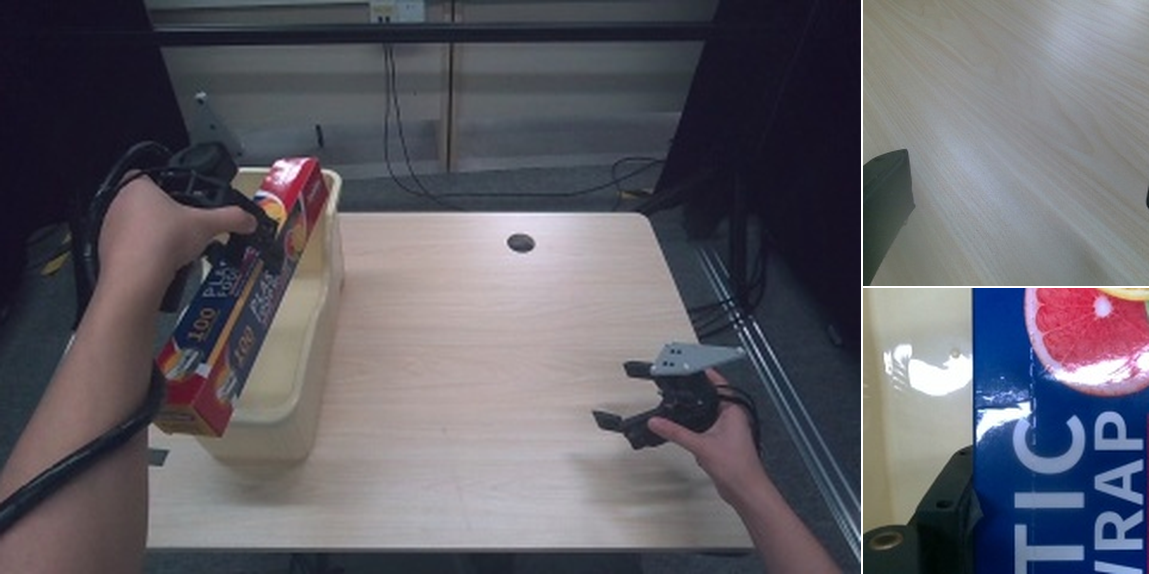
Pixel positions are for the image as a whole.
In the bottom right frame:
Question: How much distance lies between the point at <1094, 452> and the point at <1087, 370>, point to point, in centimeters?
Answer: ~1.8 centimeters

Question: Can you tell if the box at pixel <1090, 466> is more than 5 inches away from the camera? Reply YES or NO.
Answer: NO

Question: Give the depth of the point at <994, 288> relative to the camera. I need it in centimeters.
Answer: ~8.6 centimeters

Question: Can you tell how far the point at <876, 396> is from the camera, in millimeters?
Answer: ~345 millimeters

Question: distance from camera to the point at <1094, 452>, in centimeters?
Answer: ~8.3 centimeters

